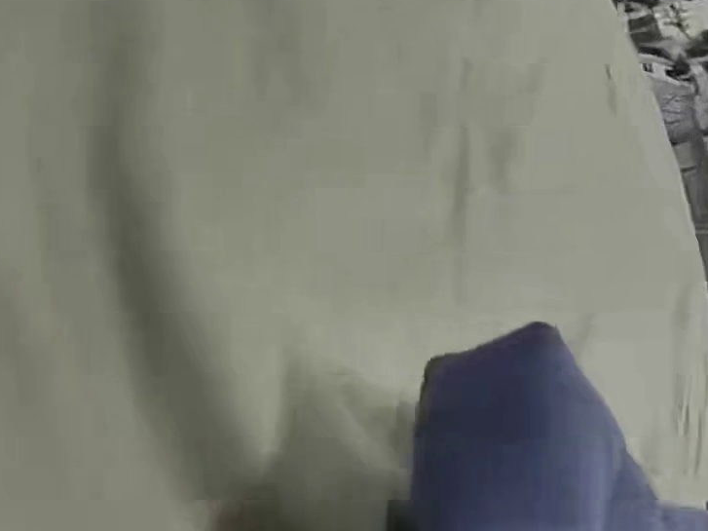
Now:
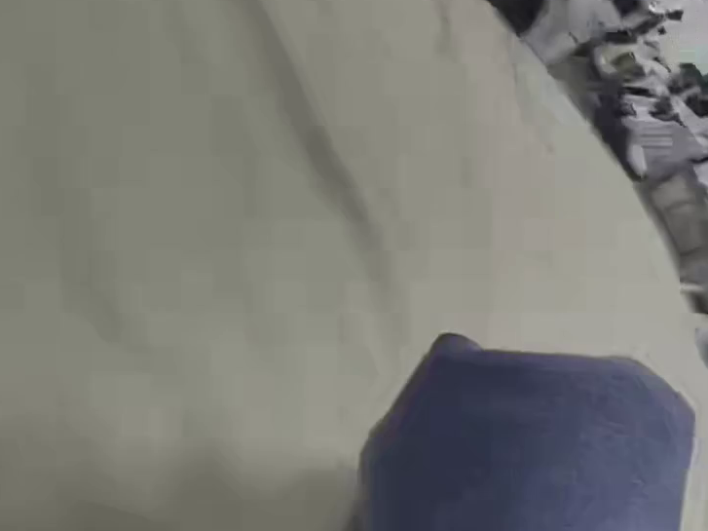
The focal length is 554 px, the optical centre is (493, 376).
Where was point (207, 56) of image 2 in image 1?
out of view
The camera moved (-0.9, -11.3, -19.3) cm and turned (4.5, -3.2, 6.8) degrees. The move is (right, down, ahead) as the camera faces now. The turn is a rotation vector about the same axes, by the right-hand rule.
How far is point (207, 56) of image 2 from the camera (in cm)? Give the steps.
Match in image 1: out of view, so can't triangulate
Depth ≈ 22.6 cm
